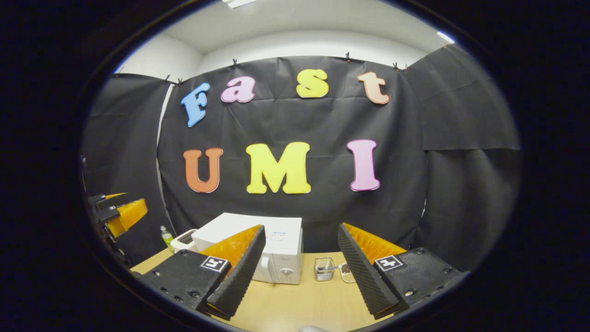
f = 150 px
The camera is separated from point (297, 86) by 74.7 centimetres.
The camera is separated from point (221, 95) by 75.5 centimetres.
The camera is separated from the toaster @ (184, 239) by 51.2 centimetres.
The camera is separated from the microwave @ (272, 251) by 39.4 centimetres.
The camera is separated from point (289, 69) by 73.7 centimetres.
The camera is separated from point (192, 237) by 41.1 centimetres.
